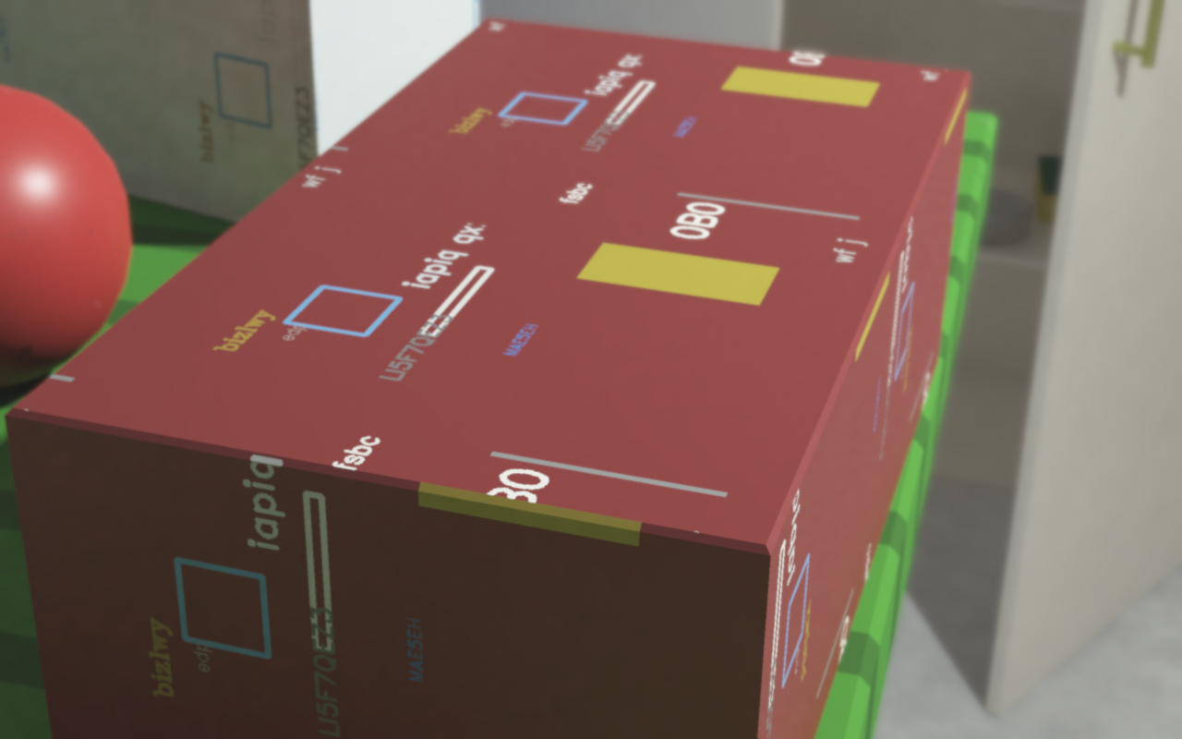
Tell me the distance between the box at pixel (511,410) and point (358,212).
approx 69 mm
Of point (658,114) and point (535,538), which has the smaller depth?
The closer one is point (535,538).
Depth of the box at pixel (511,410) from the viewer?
241 mm, roughly.
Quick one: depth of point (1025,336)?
About 2338 mm from the camera.
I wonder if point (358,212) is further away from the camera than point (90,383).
yes
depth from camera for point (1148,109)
1582 mm, roughly.
